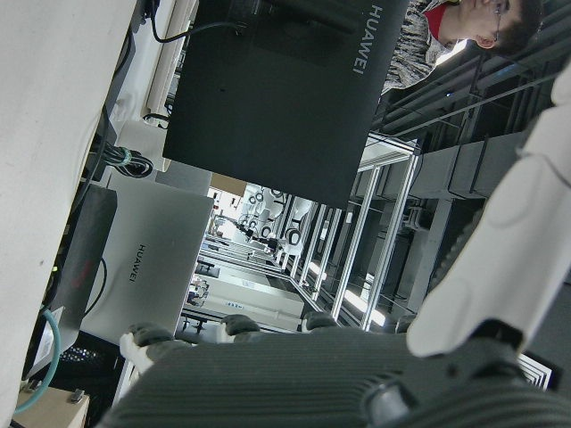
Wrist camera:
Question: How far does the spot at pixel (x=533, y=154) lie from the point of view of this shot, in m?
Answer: Roughly 0.093 m from the viewpoint.

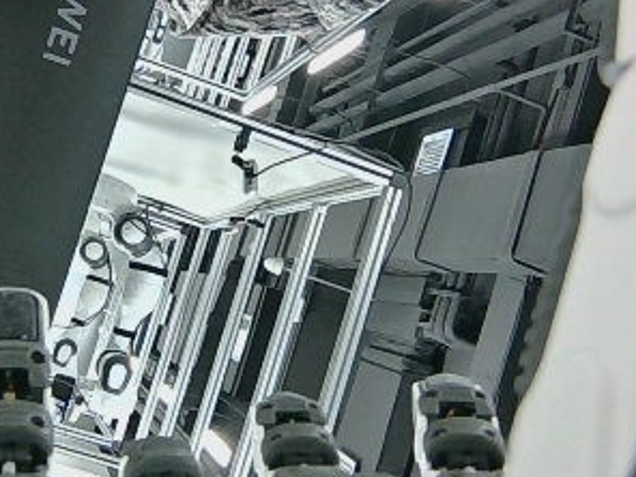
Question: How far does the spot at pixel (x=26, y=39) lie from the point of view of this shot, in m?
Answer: Roughly 0.620 m from the viewpoint.

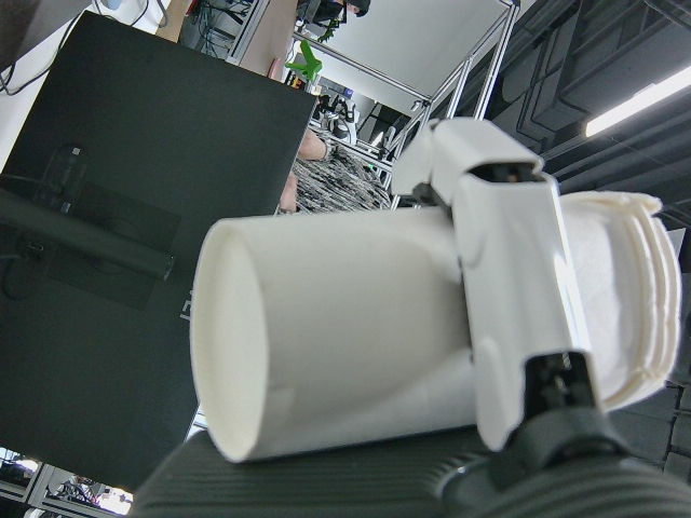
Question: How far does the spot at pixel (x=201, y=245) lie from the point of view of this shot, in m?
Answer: Roughly 0.597 m from the viewpoint.

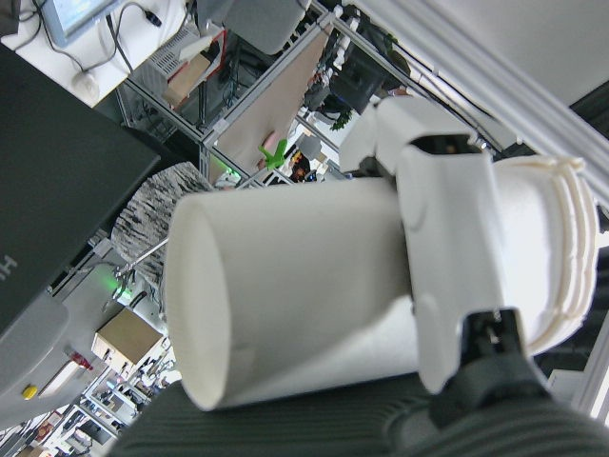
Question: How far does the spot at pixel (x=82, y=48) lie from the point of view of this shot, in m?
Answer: Roughly 1.025 m from the viewpoint.

